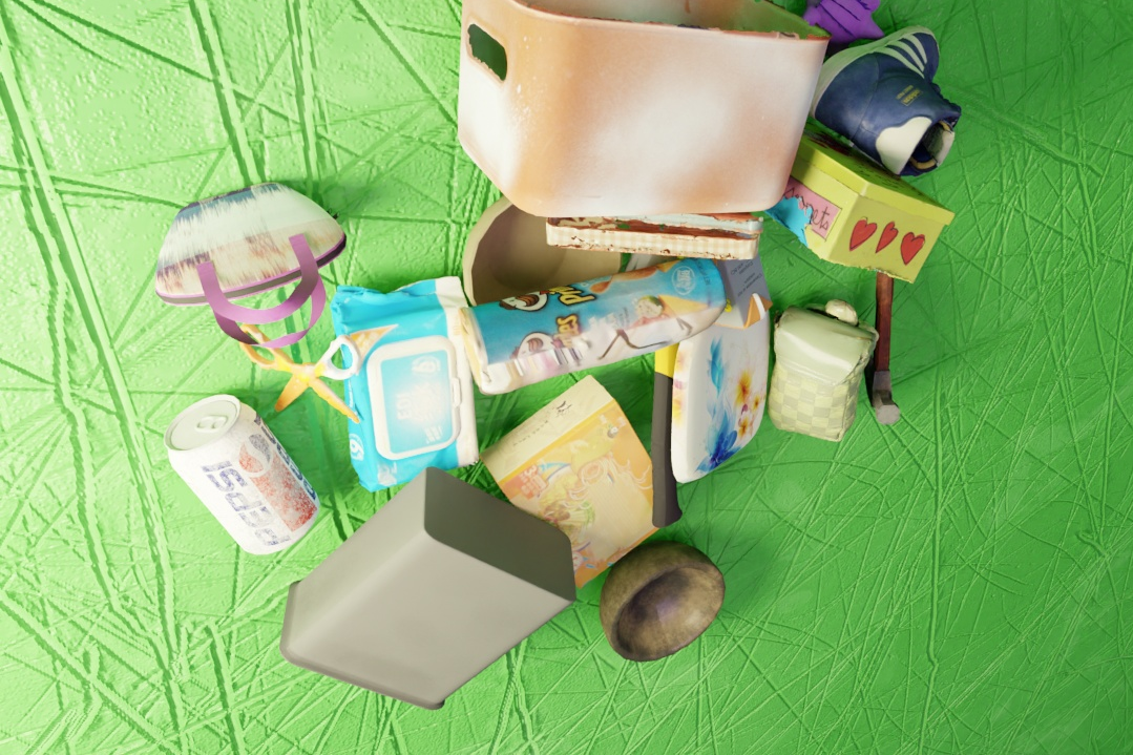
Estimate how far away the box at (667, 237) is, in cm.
81.8
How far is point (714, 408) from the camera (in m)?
1.03
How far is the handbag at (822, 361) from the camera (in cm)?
111.3
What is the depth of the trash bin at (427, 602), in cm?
94.7
